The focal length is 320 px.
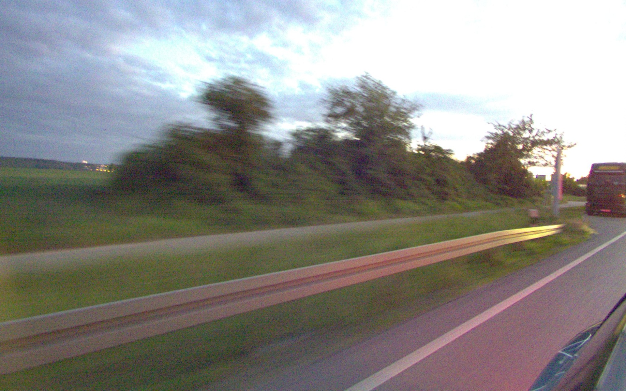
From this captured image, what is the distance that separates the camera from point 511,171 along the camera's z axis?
125 ft

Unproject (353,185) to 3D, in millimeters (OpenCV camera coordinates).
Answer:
(2659, -355, 19033)

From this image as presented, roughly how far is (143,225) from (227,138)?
6455 millimetres

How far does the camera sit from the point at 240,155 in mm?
15612

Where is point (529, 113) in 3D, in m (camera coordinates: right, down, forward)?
(25.88, -8.78, 37.95)

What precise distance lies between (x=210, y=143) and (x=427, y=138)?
26766 millimetres

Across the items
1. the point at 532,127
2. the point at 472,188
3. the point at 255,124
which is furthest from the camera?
the point at 532,127

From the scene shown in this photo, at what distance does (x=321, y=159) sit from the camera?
1982 cm

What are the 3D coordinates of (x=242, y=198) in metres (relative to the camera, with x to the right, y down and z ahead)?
(-2.83, 0.27, 13.88)

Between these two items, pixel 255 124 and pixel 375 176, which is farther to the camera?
pixel 375 176

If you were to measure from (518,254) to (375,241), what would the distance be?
3.51 meters

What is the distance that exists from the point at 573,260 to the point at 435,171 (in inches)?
857

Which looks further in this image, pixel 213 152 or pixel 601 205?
pixel 601 205

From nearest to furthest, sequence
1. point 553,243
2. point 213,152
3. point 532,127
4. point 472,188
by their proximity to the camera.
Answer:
point 553,243 → point 213,152 → point 472,188 → point 532,127

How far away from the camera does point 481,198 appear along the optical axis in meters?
29.0

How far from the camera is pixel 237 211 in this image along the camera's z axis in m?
12.0

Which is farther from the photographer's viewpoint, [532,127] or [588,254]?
[532,127]

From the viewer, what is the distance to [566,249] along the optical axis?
29.5 feet

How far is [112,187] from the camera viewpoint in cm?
1474

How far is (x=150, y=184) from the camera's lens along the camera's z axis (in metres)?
14.3

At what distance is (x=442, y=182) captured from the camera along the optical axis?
2729cm

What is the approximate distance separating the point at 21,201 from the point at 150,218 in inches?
185

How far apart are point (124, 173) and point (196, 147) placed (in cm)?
340
